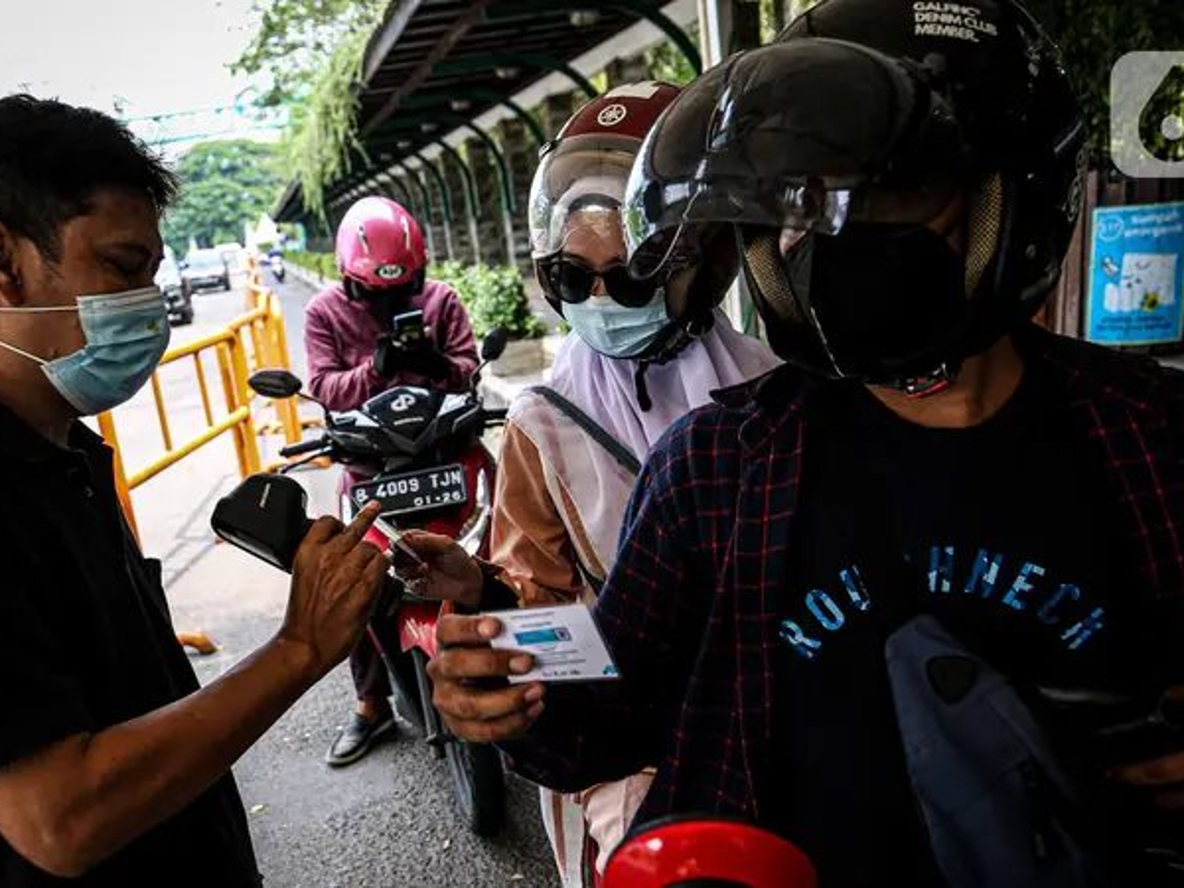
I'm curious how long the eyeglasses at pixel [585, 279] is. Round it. approximately 12cm
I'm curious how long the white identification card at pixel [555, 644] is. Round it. approximately 10cm
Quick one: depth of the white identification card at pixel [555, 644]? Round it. approximately 75cm
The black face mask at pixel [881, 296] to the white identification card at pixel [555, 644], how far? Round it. approximately 32cm
